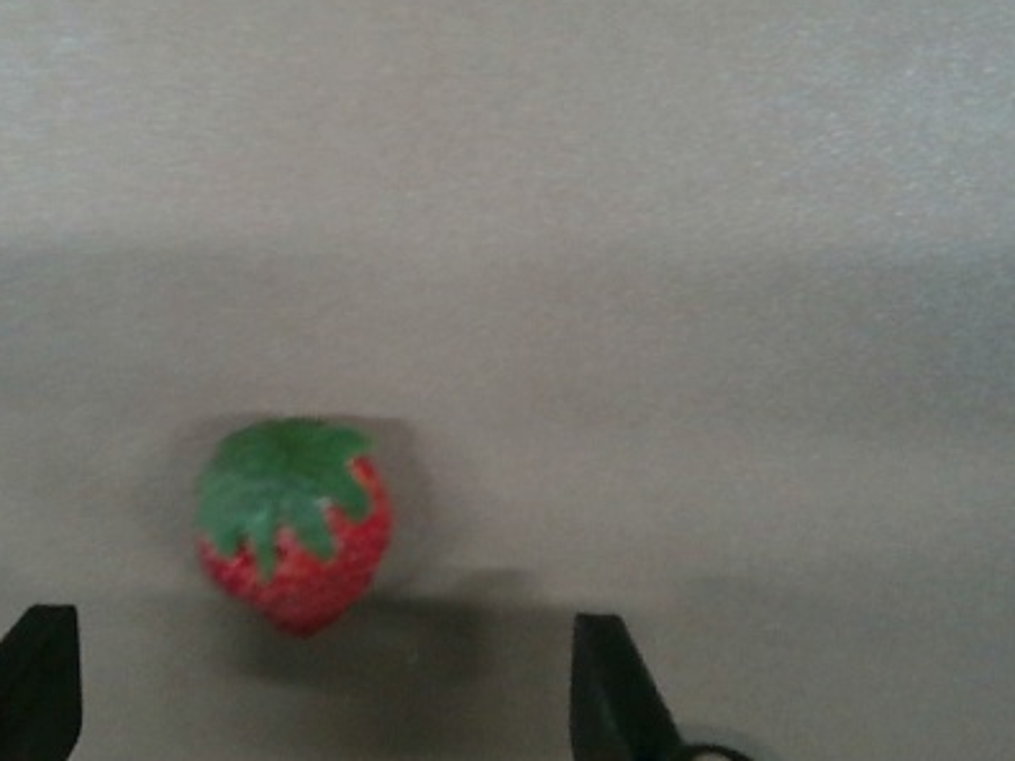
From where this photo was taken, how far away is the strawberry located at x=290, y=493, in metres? Approx. 0.154m.
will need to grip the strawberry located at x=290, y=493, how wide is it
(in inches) Approx. 1.2in.
